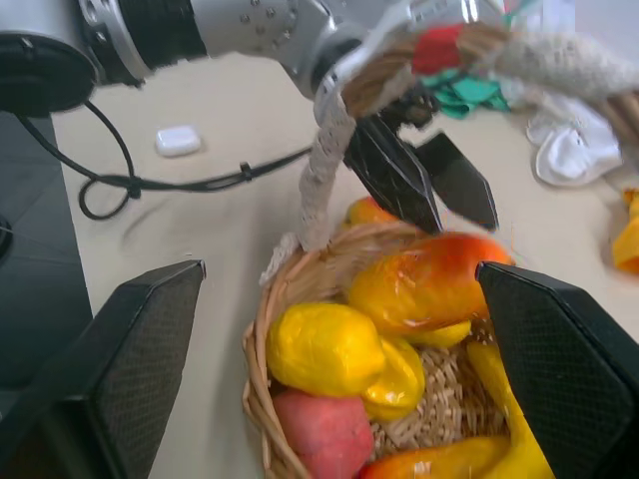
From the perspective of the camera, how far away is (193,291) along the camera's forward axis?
9.3cm

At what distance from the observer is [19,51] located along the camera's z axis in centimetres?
19.0

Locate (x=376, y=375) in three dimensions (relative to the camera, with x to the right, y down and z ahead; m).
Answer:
(0.035, 0.075, 0.214)

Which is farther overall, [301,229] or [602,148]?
[602,148]

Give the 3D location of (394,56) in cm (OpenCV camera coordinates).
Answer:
(2.9, -6.5, 14.0)

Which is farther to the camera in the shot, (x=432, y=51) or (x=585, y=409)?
(x=432, y=51)

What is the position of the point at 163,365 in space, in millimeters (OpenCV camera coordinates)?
(-28, 24, 74)

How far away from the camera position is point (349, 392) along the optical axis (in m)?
0.212

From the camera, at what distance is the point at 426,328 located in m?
0.240

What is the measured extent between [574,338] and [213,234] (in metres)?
0.344

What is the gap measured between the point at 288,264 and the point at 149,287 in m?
0.174

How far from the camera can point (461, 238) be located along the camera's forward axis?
9.02 inches

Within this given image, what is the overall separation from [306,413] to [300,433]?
0.035 feet

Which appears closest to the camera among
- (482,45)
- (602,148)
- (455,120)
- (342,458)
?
(482,45)

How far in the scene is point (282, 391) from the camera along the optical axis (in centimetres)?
23.2

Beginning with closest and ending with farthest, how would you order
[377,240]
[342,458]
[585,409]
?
[585,409] → [342,458] → [377,240]

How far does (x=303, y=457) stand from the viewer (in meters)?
0.209

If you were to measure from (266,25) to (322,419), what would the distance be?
0.753 feet

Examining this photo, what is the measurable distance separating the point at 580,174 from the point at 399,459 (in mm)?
422

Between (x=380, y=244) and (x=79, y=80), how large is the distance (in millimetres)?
208

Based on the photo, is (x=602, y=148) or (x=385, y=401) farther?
(x=602, y=148)

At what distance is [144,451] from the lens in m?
0.066

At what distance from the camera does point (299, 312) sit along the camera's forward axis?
23.0 cm
